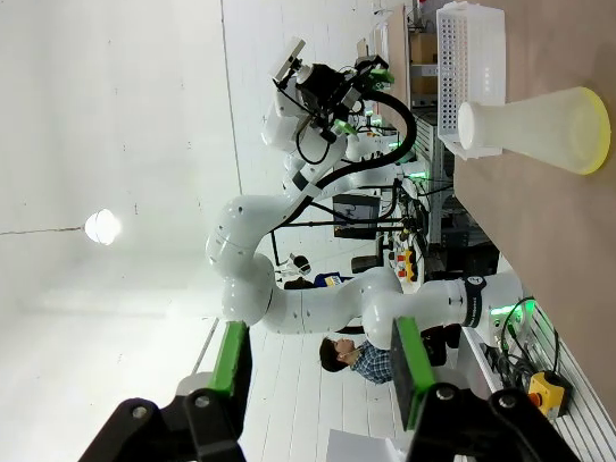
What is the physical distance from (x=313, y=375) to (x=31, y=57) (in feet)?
14.223

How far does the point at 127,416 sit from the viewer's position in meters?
0.090

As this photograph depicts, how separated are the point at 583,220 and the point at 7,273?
457.6cm

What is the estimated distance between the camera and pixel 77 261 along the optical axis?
14.615 feet

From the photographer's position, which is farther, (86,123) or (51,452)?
(86,123)

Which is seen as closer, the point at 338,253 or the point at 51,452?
the point at 51,452

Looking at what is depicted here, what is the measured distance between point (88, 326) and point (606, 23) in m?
3.909

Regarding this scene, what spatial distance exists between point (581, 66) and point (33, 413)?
3277 millimetres

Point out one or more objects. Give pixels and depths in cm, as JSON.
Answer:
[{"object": "flask", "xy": [542, 126], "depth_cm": 33.9}]

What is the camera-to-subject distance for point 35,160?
3.814m

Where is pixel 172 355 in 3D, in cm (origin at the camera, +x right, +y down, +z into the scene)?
(-105.3, 97.0, 295.9)

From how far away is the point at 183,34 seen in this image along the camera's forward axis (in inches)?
152.60

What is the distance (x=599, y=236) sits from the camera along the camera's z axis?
0.394 metres

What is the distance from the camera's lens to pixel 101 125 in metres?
4.139

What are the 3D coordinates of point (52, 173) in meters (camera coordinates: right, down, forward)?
(-2.972, -0.677, 4.100)

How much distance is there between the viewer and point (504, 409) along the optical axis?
8.8 cm

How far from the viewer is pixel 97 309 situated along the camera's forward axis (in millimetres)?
3540
